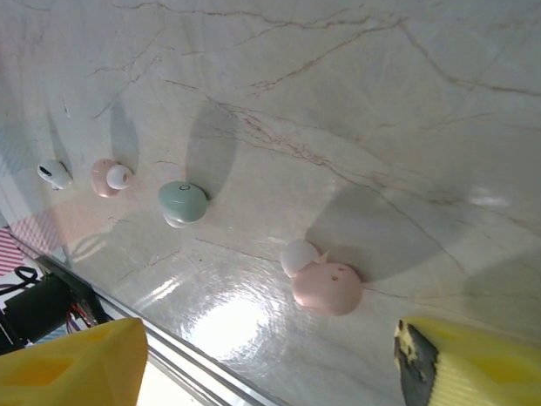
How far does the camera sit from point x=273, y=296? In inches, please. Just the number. 5.4
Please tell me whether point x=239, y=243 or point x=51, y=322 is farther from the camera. point x=51, y=322
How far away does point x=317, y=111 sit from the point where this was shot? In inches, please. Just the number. 3.4
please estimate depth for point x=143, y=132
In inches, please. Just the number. 5.8
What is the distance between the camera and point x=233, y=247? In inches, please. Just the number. 5.6
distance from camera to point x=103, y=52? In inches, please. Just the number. 5.5
